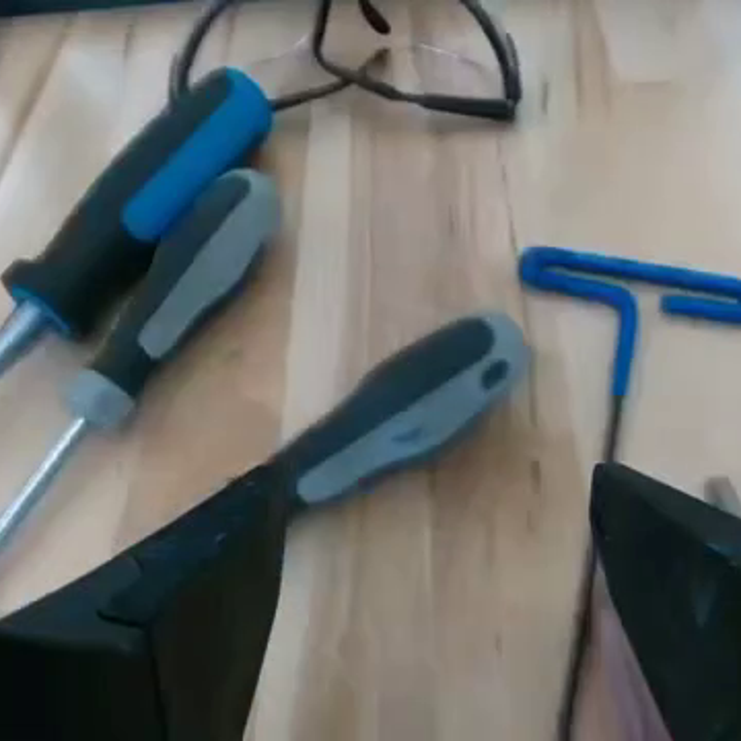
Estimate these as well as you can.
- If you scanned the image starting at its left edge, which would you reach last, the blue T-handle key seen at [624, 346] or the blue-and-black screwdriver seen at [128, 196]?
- The blue T-handle key
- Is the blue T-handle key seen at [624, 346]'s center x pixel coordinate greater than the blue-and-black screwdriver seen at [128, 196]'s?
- Yes
